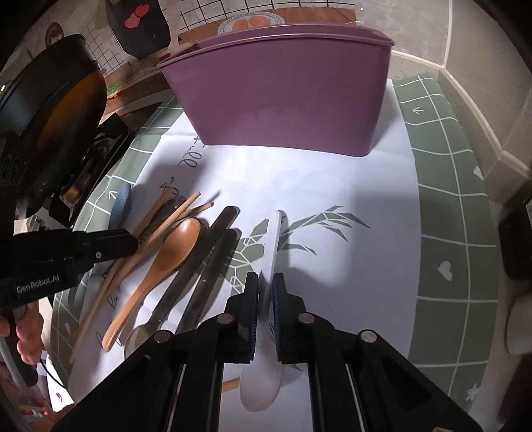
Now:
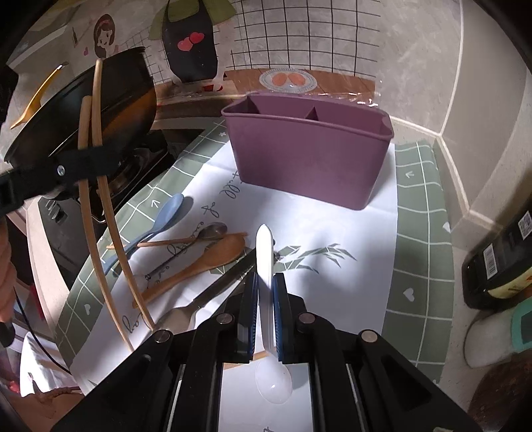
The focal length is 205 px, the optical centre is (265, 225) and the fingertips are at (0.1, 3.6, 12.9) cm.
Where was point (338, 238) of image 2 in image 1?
[339, 197]
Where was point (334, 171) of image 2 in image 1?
[321, 105]
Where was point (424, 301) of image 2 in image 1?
[464, 278]
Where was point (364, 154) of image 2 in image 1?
[357, 69]
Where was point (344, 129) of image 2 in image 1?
[321, 37]
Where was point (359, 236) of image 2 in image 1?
[369, 192]
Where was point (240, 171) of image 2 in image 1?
[199, 132]
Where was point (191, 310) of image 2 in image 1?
[153, 327]
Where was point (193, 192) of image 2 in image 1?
[150, 170]
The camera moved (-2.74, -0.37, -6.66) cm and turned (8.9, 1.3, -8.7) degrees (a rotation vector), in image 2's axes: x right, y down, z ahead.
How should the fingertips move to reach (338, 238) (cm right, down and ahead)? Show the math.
Match in image 1: (339, 197)
Lens distortion: small
Corrected for the turn = (339, 197) rotated by (-8.9, -1.3, 8.7) degrees = (334, 240)
Parallax in x = 334 - 338 = -4 px, too small to triangulate
Depth by eye: about 21.9 cm
Right of the camera: about 8.1 cm
Down from the camera: about 1.4 cm
Offset = (right, down, depth) - fingertips = (8.1, 1.4, 21.9) - (0.1, 3.6, 12.9) = (8.0, -2.2, 9.0) cm
Between the fingers? no
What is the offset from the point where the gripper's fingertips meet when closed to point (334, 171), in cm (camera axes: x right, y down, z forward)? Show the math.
Match in image 1: (321, 105)
Lens distortion: too large to triangulate
Depth by eye: about 20.6 cm
Right of the camera: about 7.4 cm
Down from the camera: about -5.8 cm
Offset = (right, down, depth) - fingertips = (7.4, -5.8, 20.6) - (0.1, 3.6, 12.9) = (7.3, -9.4, 7.7) cm
Between the fingers? no
